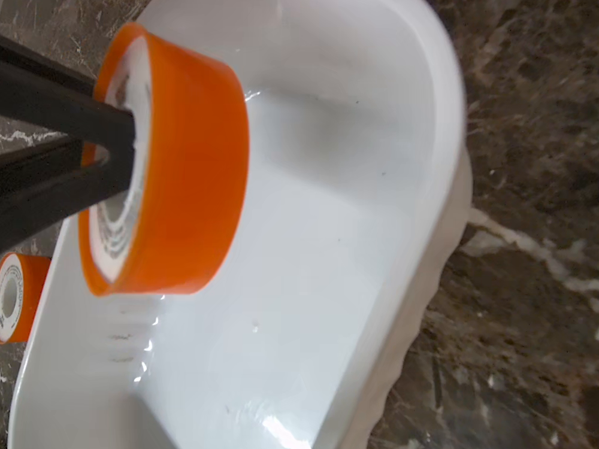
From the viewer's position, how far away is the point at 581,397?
123 millimetres

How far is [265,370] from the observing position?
0.185 meters

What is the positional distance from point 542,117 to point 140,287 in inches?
5.43

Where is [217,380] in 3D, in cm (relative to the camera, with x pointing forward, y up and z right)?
(20.1, -7.5, -4.3)

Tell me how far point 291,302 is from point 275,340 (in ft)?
0.062

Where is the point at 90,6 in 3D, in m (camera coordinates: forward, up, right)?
(0.362, 0.181, -0.188)

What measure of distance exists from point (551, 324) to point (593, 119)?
0.062 metres

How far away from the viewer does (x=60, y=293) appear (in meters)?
0.204

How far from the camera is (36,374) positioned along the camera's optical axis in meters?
0.201

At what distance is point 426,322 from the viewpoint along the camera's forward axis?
15.2 centimetres

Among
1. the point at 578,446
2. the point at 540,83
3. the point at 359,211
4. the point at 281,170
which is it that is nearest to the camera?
the point at 578,446

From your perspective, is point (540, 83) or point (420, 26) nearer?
point (420, 26)

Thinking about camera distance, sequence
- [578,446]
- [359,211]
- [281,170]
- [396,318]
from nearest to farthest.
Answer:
1. [396,318]
2. [578,446]
3. [359,211]
4. [281,170]

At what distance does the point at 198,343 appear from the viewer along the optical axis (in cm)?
21.3

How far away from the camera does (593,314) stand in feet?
0.411

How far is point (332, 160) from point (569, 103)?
0.086m

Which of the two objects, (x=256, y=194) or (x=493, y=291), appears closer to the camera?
(x=493, y=291)

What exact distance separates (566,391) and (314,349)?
89 millimetres

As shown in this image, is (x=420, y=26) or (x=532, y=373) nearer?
(x=420, y=26)

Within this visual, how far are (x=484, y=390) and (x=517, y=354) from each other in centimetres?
1.6

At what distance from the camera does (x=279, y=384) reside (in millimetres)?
179

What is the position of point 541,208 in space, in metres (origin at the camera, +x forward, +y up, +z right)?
(0.138, 0.004, 0.079)

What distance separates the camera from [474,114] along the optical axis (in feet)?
0.508
